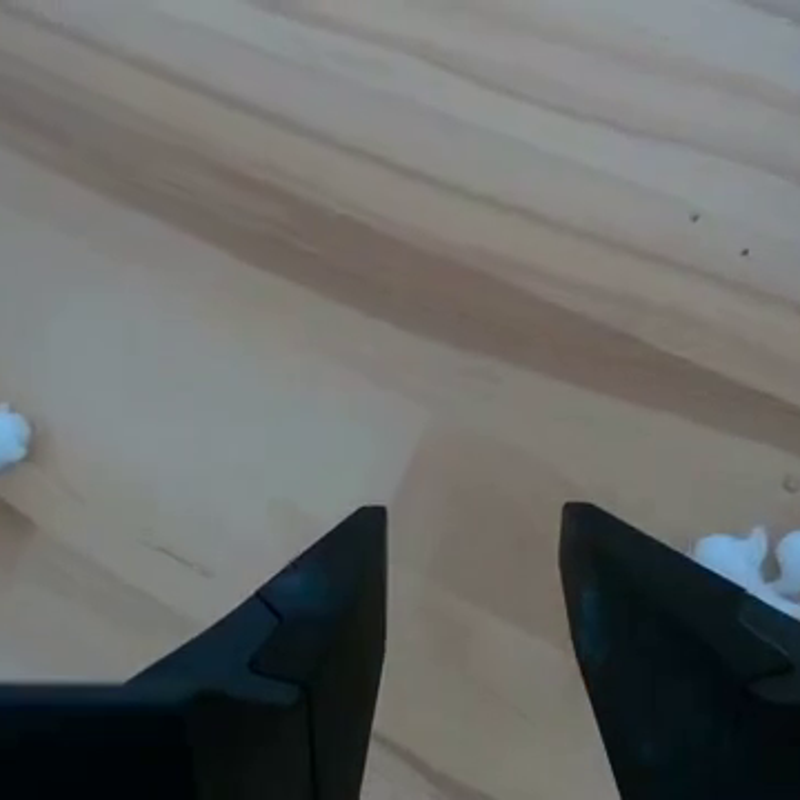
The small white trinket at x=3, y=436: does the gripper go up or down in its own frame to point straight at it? down
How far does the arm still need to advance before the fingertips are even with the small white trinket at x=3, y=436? 0.122 meters
